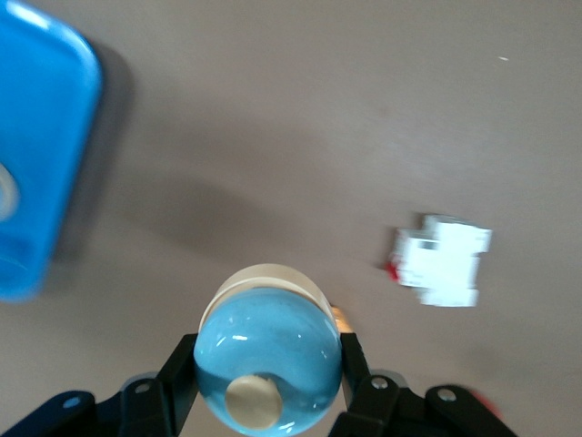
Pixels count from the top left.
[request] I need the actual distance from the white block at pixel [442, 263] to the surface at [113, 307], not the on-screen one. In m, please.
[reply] about 0.334 m
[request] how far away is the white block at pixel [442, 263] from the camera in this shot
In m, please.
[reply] about 0.307 m
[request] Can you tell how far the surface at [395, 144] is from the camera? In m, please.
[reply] about 0.320 m
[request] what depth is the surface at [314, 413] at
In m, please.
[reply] about 0.128 m
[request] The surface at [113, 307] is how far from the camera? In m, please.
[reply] about 0.373 m
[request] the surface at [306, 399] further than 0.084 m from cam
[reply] yes
